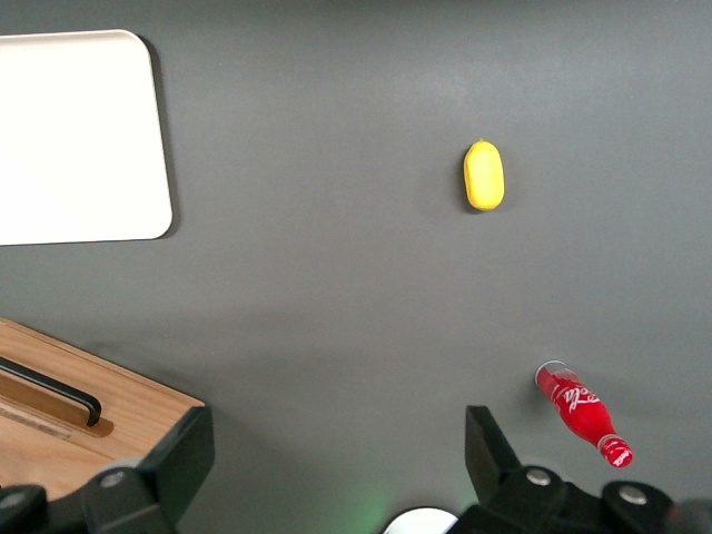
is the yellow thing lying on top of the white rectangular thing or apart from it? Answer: apart
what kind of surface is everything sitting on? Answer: it's all on a plain, smooth grey surface.
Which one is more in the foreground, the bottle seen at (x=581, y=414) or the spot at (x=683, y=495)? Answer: bottle seen at (x=581, y=414)
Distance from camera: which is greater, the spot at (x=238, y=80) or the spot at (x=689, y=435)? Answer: spot at (x=689, y=435)
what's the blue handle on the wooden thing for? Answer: the handle is black, not blue
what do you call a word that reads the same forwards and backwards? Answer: it's called a palindrome, like the word level.
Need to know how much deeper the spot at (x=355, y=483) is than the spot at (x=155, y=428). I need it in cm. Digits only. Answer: 11.0
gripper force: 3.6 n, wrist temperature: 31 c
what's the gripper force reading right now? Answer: it's 3.6 n
